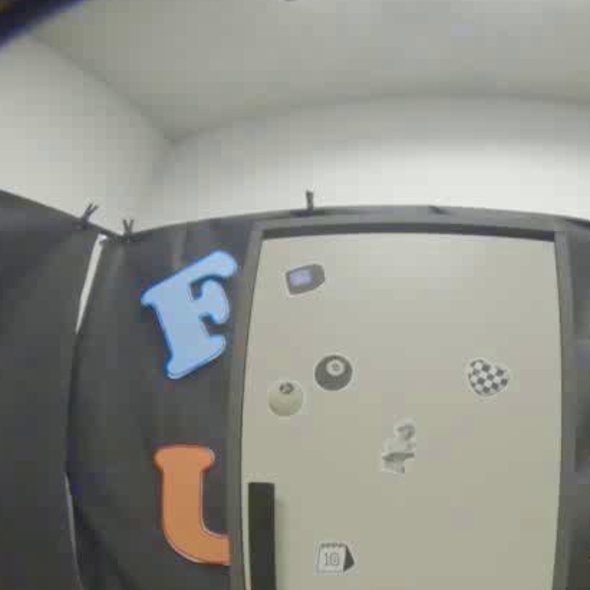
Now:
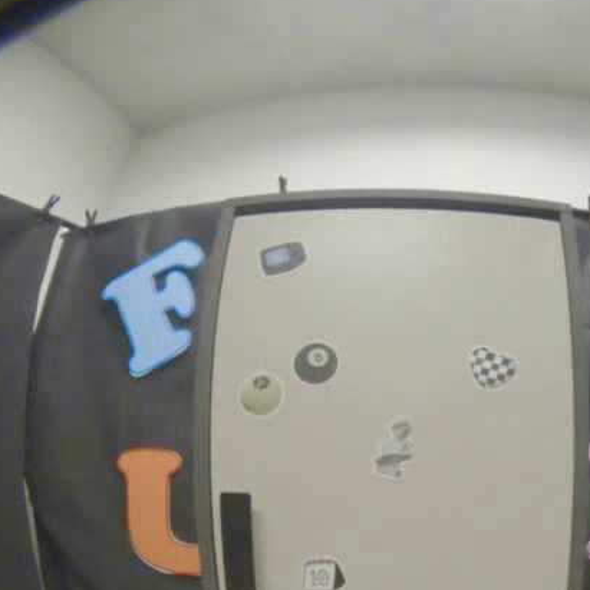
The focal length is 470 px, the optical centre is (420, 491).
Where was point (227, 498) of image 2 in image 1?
[254, 489]
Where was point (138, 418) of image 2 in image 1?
[175, 417]
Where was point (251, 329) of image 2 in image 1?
[278, 341]
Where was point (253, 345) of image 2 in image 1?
[279, 355]
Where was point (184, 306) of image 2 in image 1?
[219, 313]
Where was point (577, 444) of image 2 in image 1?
[566, 448]
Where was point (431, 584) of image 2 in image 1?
[430, 569]
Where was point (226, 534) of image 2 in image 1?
[252, 523]
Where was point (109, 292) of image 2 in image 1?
[148, 298]
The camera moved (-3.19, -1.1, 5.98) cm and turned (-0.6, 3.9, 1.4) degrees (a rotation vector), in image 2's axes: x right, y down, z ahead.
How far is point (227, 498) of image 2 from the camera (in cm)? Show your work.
Match in image 1: (254, 489)
Lens distortion: too large to triangulate
Depth ≈ 42.7 cm
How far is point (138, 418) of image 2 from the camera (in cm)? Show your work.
Match in image 1: (175, 417)
Lens distortion: too large to triangulate
Depth ≈ 92.1 cm
